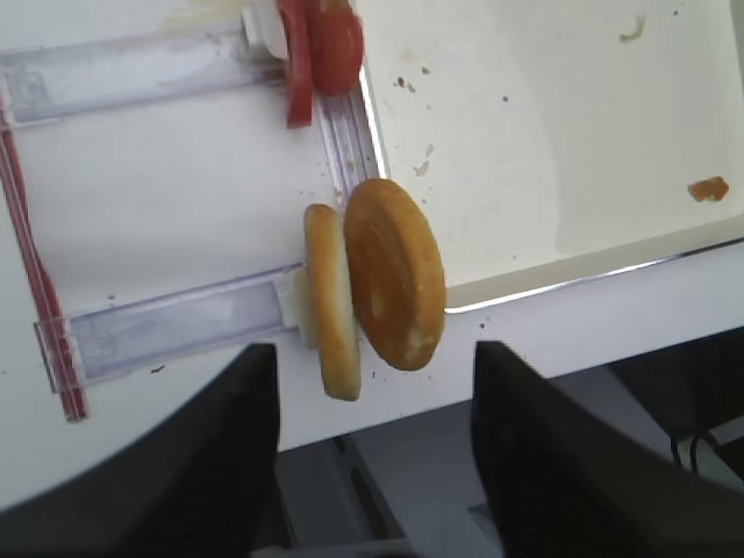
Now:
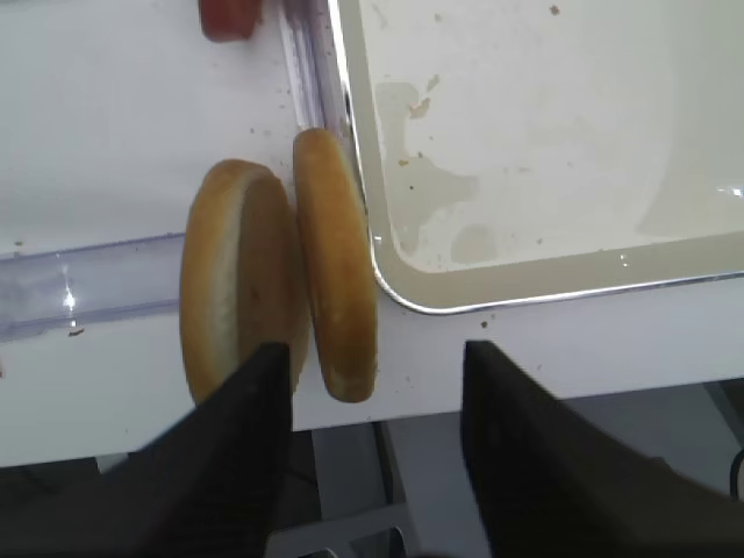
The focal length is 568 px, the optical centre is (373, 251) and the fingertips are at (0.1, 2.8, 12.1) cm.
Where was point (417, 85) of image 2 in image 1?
[419, 152]
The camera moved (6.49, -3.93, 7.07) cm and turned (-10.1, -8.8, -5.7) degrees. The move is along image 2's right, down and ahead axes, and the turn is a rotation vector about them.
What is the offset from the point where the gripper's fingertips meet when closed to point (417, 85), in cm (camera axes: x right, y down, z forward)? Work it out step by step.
Same point in image 1: (419, 152)
Lens distortion: small
With the camera's turn undone = (419, 152) rotated by (10.1, 8.8, 5.7) degrees = (529, 50)
Parallax in x = 529 − 417 = 112 px
Pixels from centre = 529 − 373 = 156 px
Depth = (focal length × move right − pixels from centre × move ahead) / parallax = (568 × 6.49 − 156 × 7.07) / 112 = (3686.32 − 1102.92) / 112 = 2583.4 / 112 = 23.1 cm
Right of the camera = (x − centre x) × depth / focal length = (417 − 373) × 23.1 / 568 = 1.8 cm
Down from the camera = (y − centre y) × depth / focal length = (85 − 251) × 23.1 / 568 = -6.8 cm
Offset = (right, down, depth) − fingertips = (1.8, -6.8, 23.1) − (0.1, 2.8, 12.1) = (1.7, -9.6, 11.0) cm
Between the fingers? no
